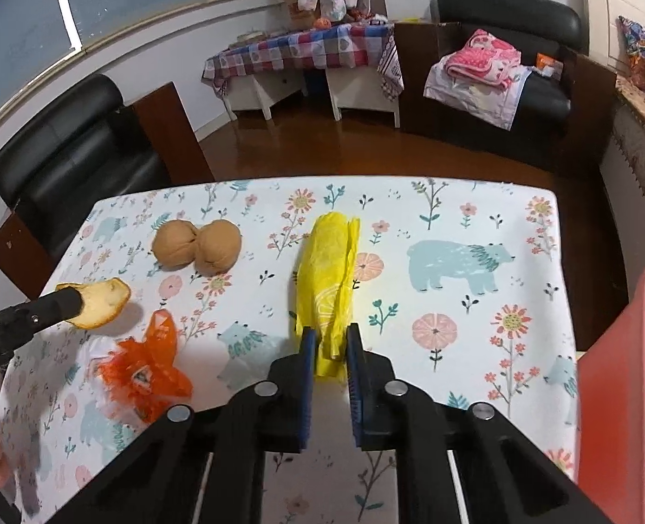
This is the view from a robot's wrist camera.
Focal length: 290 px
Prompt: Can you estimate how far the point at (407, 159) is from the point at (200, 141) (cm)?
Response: About 141.8 cm

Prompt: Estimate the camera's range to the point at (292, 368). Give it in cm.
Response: About 9.2 cm

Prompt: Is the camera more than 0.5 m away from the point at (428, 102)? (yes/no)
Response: Yes

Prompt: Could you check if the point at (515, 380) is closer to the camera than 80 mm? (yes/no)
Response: No

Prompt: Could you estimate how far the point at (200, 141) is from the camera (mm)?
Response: About 1726 mm

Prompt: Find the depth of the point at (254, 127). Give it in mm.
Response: About 1639 mm

